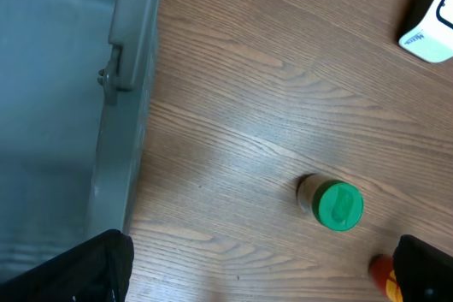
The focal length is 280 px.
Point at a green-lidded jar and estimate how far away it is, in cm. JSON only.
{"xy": [331, 200], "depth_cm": 36.1}
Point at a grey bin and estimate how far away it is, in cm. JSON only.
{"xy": [67, 121], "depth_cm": 35.9}
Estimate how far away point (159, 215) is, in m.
0.397
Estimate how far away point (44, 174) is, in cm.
35.6
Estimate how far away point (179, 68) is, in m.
0.394
